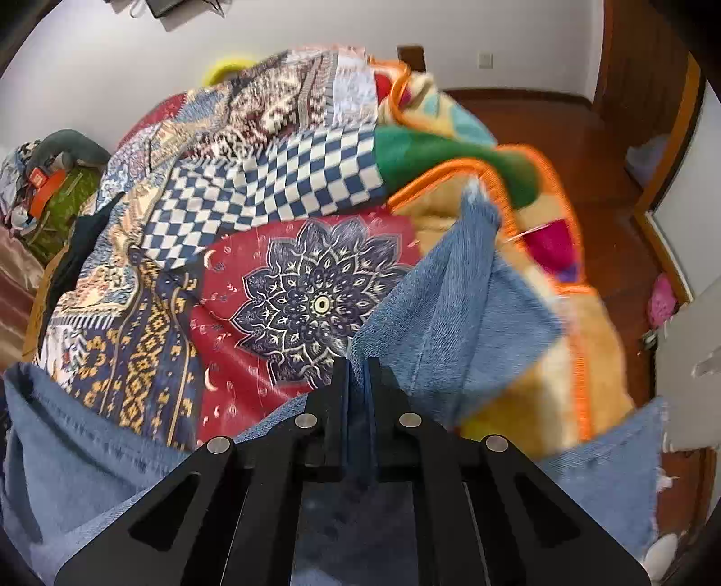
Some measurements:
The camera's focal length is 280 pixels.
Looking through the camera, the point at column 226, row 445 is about 63 mm away.
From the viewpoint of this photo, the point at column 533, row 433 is 105 mm away.
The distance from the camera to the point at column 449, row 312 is 125 mm.
